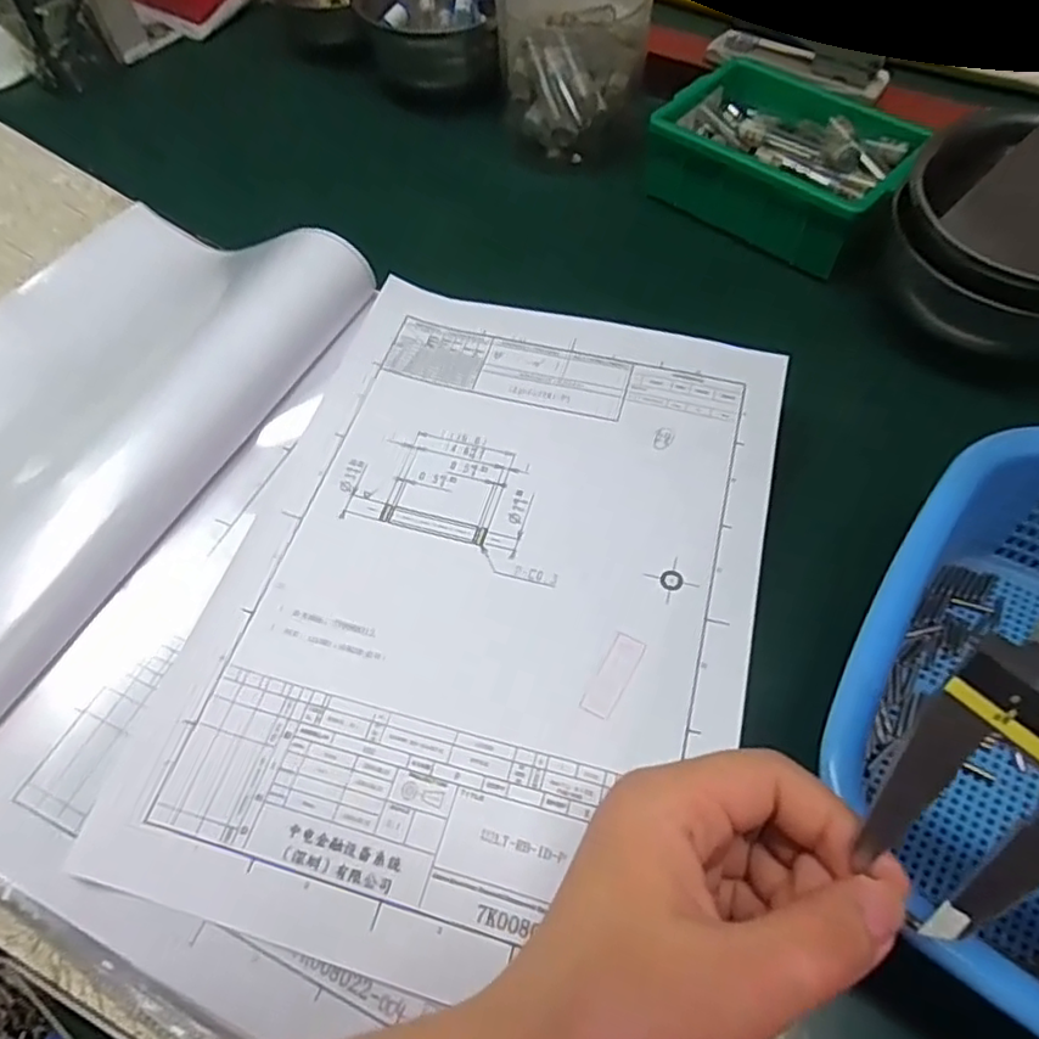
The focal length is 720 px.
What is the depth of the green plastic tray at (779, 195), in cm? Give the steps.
Endpoints: (666, 102), (881, 208)
Real size ≈ 15.2 cm
Size in the image = sqrt((881 - 666)^2 + (208 - 102)^2) = 240 px
Depth = focal length * real size / size in the image = 720 * 15.2 / 240 = 45.6 cm
